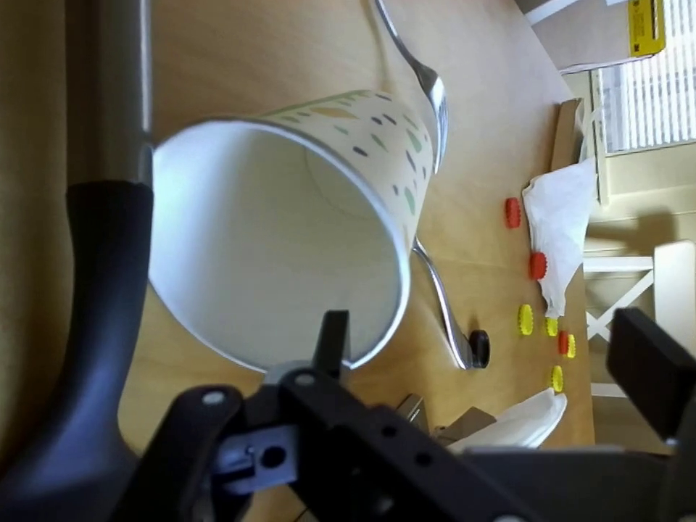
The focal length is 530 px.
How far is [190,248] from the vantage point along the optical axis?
0.182m

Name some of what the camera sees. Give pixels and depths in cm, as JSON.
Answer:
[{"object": "black-and-metal utensil", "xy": [106, 282], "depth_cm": 13.8}, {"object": "paper cup", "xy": [291, 239], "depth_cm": 21.0}]

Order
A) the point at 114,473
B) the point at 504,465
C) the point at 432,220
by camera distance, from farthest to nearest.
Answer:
1. the point at 432,220
2. the point at 114,473
3. the point at 504,465

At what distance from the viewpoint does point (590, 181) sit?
0.665 m

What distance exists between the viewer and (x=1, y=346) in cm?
14.1

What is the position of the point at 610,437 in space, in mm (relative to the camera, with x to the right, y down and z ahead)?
(736, 497, 1444)

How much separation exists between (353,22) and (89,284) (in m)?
0.222

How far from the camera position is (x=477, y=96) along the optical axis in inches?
18.34

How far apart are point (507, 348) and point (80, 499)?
40.0 centimetres

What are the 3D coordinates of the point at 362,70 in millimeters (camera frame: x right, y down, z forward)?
(9, -108, 302)

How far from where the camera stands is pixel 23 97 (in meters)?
0.151

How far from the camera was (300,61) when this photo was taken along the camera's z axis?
25.4cm

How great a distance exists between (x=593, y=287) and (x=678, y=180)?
1.241 feet

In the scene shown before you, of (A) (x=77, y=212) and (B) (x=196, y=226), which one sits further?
(B) (x=196, y=226)

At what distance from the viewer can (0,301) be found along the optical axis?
0.142m

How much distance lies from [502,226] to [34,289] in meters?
0.419

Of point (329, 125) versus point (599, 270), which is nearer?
point (329, 125)

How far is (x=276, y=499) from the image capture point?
0.214 meters
